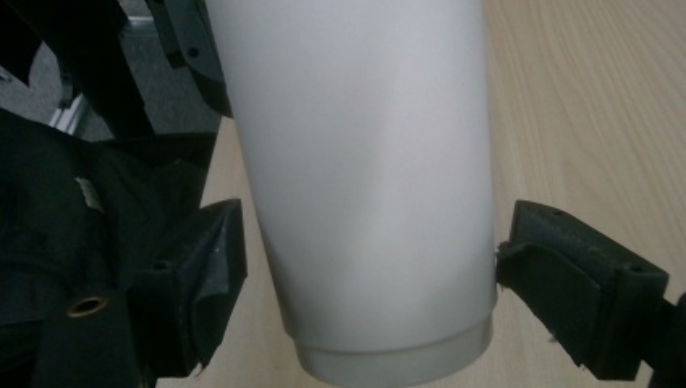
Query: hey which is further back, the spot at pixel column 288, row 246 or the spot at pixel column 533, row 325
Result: The spot at pixel column 533, row 325.
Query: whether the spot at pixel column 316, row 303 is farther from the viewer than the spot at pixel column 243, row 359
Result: No
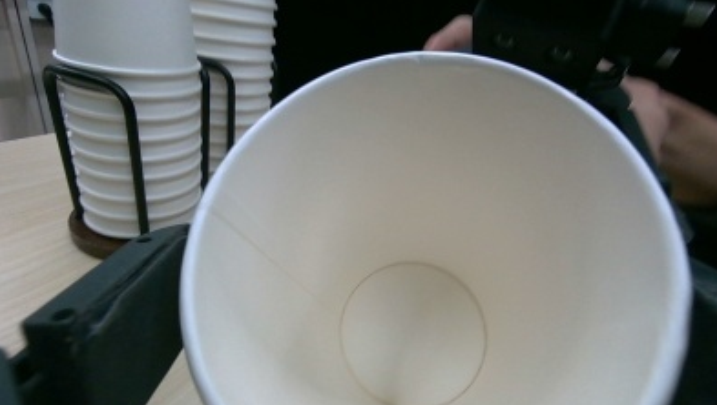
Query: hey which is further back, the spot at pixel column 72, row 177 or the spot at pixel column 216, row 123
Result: The spot at pixel column 216, row 123.
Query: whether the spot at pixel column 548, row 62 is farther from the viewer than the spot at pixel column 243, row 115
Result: No
